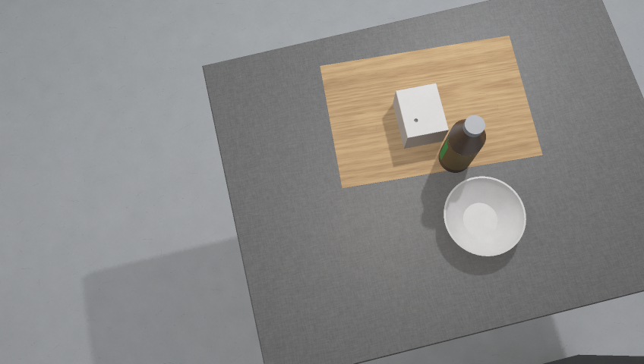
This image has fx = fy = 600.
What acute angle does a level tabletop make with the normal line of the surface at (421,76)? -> 90 degrees
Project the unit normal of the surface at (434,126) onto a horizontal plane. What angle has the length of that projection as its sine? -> 0 degrees
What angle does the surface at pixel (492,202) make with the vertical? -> 56 degrees
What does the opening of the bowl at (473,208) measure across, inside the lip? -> 13 centimeters
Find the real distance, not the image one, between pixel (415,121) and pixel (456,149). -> 11 centimeters
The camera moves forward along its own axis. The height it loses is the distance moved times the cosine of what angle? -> 16 degrees
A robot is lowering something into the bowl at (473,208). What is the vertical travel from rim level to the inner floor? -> 3 centimeters
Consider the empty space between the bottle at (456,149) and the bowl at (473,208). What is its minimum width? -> 2 centimeters
